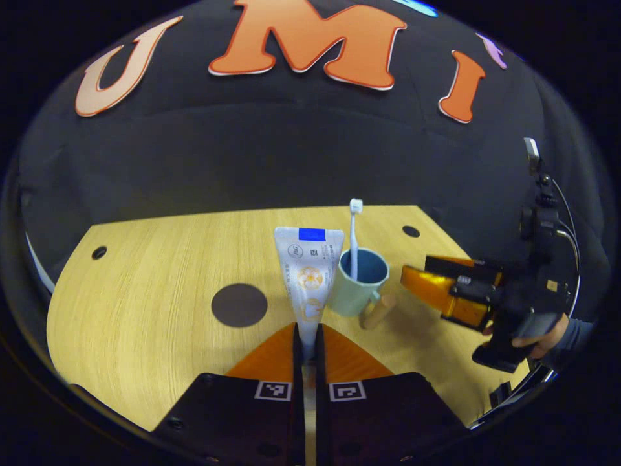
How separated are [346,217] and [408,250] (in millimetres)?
200

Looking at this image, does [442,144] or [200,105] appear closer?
[200,105]

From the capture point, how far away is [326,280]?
0.373 feet

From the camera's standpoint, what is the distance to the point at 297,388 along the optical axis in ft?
0.19

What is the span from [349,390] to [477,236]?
1.14 m

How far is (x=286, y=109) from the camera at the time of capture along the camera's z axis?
34.9 cm

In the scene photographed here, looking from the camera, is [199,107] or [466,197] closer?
[199,107]

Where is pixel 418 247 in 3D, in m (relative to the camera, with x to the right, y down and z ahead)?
(0.285, 0.042, 0.494)

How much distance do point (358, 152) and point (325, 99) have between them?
176mm

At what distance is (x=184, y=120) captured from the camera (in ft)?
0.97

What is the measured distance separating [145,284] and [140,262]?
0.08 meters

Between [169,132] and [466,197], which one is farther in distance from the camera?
[466,197]

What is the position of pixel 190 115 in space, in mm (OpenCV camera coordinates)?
(-234, -266, 295)

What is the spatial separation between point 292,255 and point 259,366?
6.9 centimetres

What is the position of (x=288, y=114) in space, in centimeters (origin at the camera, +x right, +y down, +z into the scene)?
(-4.4, -27.6, 36.0)

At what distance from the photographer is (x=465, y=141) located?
49.0cm

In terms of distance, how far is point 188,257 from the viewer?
38.2 centimetres

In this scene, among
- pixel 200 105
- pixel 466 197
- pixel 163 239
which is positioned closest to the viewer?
pixel 200 105

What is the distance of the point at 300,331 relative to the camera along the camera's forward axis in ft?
0.36

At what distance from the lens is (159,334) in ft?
0.74

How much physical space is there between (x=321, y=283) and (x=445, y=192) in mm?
809

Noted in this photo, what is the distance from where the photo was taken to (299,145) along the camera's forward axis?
0.42m

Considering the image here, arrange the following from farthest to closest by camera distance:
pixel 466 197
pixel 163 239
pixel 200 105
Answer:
pixel 466 197 → pixel 163 239 → pixel 200 105
